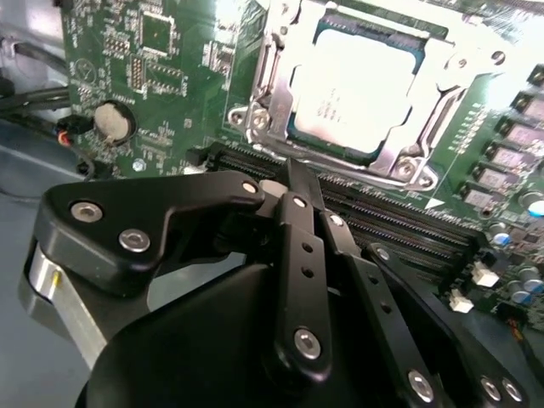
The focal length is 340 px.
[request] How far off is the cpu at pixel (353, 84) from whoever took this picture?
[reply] 13.6 cm
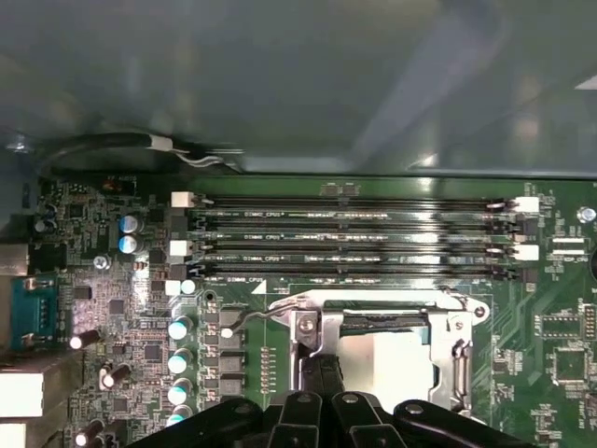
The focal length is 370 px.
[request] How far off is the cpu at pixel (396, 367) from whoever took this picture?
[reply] 16.6 cm
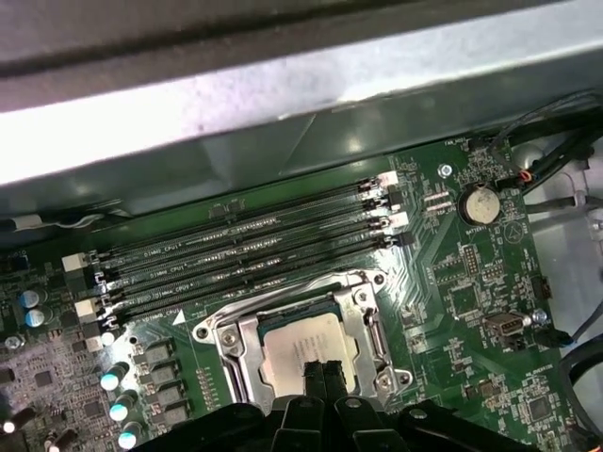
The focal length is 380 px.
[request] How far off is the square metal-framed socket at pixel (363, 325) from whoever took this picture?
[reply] 19.1 cm
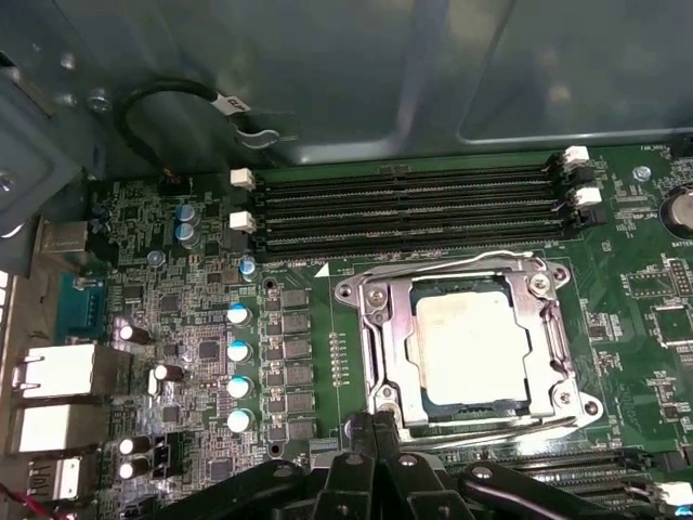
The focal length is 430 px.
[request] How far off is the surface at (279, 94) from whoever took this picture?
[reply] 16.3 cm
